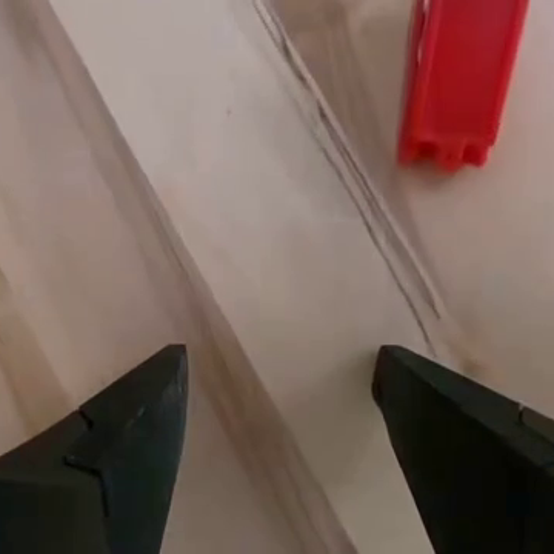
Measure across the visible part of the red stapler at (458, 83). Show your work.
Physical span ≈ 1.8 cm
Opposite edges: (408, 77), (507, 89)
Span in pixels = √((507 − 408)² + (89 − 77)²) = 100 px
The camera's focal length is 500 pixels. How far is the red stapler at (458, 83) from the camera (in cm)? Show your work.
Depth = focal length × physical span ÷ span in pixels = 500 × 1.8 ÷ 100 = 9.0 cm
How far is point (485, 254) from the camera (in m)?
0.097
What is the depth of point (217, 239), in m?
0.108
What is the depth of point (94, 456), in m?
0.061
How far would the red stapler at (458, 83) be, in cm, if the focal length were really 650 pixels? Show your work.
Depth = focal length × physical span ÷ span in pixels = 650 × 1.8 ÷ 100 = 11.7 cm
